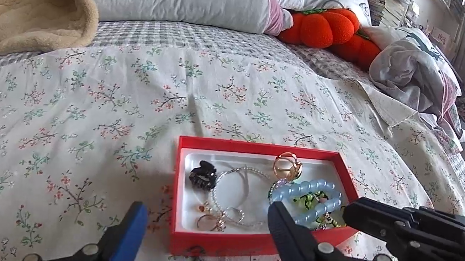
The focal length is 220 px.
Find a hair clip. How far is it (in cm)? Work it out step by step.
Pixel: (202, 175)
Edges: (190, 171), (216, 179)
Span in pixels = sqrt((216 - 190)**2 + (179 - 171)**2) = 27 px
True span ~ 2.3 cm
Distance from the camera = focal length * true span / span in pixels = 220 * 2.3 / 27 = 18.7 cm
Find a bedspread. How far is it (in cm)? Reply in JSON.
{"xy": [73, 125], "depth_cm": 26.9}
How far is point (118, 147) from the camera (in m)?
0.246
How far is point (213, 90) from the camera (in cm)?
36.9
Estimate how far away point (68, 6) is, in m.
0.399
